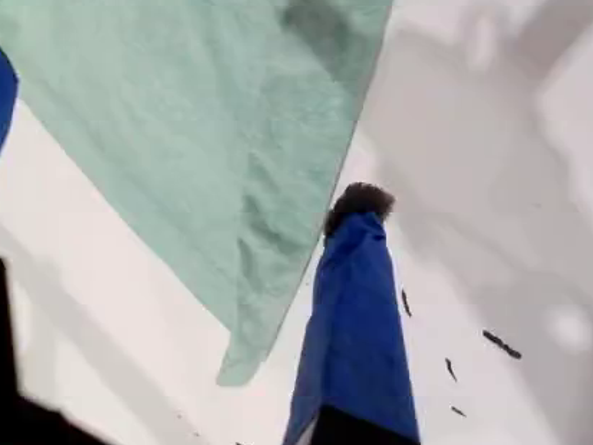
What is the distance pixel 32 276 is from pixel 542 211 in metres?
0.311

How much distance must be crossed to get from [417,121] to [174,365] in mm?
203

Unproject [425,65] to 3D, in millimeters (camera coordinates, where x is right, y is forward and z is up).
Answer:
(42, 230, 51)

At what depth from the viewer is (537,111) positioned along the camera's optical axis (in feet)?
0.704

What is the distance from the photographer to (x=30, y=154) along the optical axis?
1.285ft

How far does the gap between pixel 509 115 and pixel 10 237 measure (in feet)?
1.038

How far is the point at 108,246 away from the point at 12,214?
0.258ft

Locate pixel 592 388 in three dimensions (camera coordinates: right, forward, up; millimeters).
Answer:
(98, 227, -55)

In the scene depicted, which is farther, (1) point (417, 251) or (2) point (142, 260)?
(2) point (142, 260)

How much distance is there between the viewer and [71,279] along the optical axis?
15.90 inches

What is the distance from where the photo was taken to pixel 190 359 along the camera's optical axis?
0.364 m

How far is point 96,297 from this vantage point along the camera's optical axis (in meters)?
0.396

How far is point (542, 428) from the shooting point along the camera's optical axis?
0.789 ft

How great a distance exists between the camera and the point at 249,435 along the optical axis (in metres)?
0.349

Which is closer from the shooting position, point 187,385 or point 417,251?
point 417,251

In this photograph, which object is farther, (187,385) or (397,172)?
(187,385)

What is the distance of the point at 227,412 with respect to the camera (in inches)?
13.95

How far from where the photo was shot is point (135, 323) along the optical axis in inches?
15.07

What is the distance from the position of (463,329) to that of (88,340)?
9.55 inches

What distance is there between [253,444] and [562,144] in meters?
0.218

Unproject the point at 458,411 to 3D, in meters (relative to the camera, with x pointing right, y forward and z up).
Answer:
(0.061, 0.260, -0.071)
